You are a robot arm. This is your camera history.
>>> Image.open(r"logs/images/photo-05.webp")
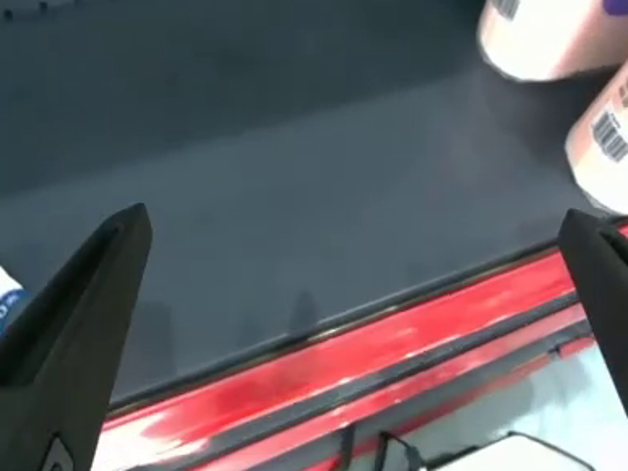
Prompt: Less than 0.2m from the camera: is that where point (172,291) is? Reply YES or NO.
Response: NO.

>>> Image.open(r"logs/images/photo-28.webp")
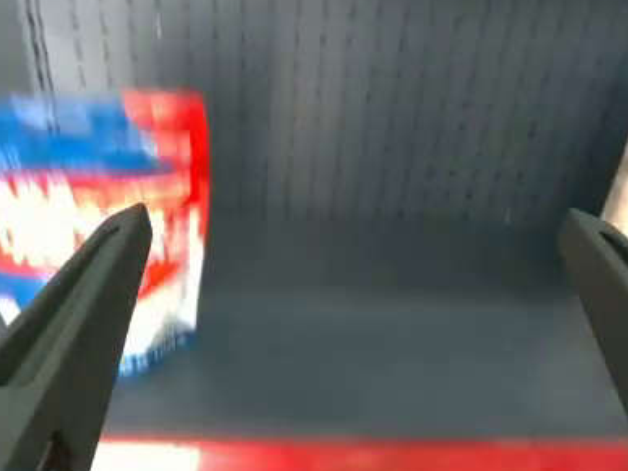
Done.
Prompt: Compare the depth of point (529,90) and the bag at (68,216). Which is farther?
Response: That's point (529,90).

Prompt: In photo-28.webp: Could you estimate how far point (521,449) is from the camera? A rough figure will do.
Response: It's about 0.34m away.

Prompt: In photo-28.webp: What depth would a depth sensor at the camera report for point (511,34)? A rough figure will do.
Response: It's 0.53m away.

